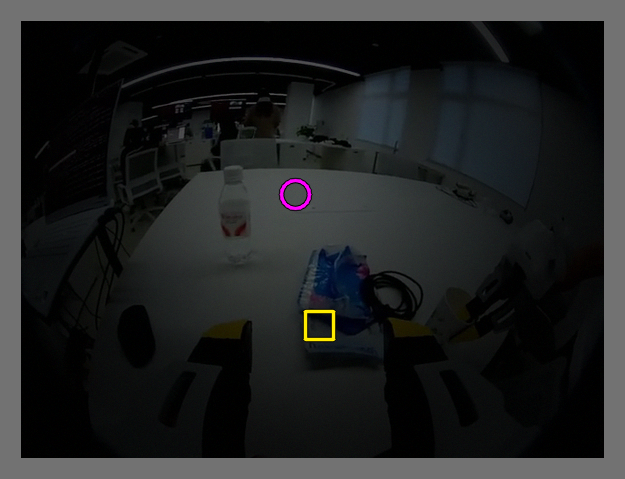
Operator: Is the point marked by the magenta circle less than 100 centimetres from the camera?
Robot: Yes.
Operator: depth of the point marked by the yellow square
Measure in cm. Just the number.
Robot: 23.9
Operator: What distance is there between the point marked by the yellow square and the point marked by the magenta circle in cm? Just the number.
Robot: 53.9
